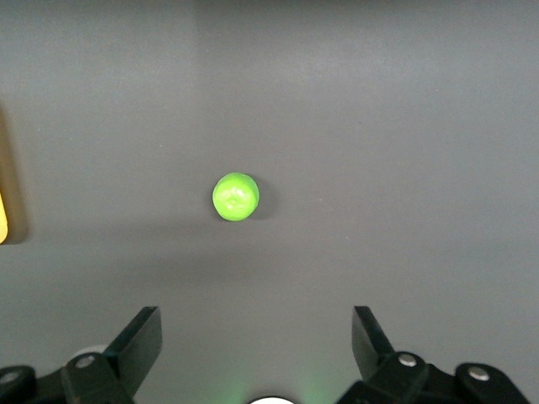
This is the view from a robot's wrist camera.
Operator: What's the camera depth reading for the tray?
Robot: 56.3 centimeters.
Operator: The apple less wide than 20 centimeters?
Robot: Yes.
